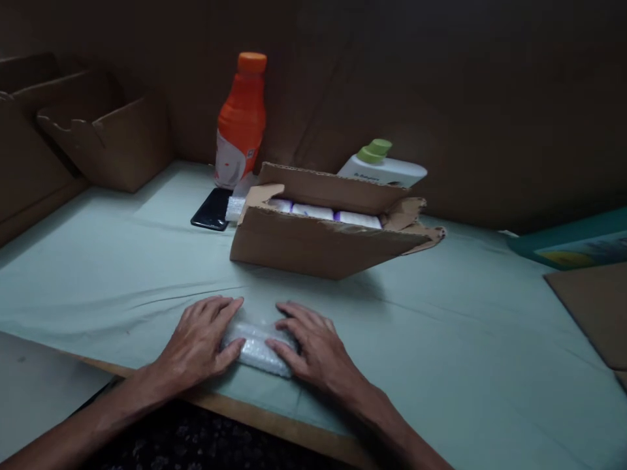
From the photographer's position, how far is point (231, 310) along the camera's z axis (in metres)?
0.25

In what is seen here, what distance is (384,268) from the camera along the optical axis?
0.51 m

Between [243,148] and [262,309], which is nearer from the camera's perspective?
[262,309]

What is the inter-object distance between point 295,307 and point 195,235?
0.821 feet

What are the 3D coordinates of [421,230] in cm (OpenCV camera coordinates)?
(12.2, -0.7, 32.9)

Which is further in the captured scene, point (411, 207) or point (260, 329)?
point (411, 207)

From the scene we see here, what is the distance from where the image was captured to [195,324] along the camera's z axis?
228 mm

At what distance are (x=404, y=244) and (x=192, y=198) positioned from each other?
404 millimetres

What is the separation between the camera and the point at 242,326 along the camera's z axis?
28.5 centimetres

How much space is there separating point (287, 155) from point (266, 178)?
0.23 m

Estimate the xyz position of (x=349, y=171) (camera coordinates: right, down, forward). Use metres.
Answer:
(0.064, -0.168, 0.474)

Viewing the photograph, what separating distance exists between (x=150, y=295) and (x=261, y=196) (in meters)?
0.28

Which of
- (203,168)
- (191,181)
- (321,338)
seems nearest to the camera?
(321,338)

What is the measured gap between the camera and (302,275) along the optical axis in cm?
41.2

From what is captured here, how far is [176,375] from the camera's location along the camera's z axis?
7.10 inches

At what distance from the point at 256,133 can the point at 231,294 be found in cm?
39.0

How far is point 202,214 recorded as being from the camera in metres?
0.40

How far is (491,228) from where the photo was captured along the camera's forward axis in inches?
29.12

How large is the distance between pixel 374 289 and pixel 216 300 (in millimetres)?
301

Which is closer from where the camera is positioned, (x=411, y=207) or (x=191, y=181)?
(x=411, y=207)

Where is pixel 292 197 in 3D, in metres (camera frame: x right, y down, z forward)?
(-0.034, -0.079, 0.345)

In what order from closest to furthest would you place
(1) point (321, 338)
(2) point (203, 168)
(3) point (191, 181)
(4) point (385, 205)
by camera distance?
(1) point (321, 338) < (4) point (385, 205) < (3) point (191, 181) < (2) point (203, 168)

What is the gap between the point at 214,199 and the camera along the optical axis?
432mm
